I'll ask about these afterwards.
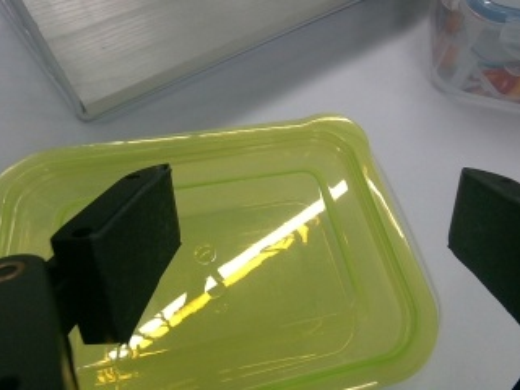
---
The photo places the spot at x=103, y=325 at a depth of three inches.
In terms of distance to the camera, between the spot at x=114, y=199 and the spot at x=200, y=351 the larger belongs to the spot at x=200, y=351.
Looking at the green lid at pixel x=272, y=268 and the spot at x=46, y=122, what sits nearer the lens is the green lid at pixel x=272, y=268.
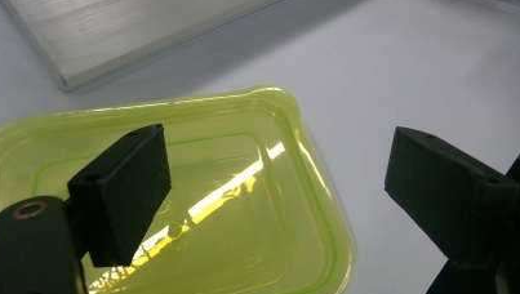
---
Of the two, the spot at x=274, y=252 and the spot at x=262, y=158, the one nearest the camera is the spot at x=274, y=252.
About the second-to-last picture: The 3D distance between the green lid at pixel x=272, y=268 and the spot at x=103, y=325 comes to four inches.
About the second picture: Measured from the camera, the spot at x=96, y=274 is six inches away.
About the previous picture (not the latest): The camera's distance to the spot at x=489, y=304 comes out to seven inches.
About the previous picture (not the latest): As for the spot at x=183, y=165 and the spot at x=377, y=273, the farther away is the spot at x=183, y=165.
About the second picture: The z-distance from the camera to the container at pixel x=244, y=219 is seven inches.
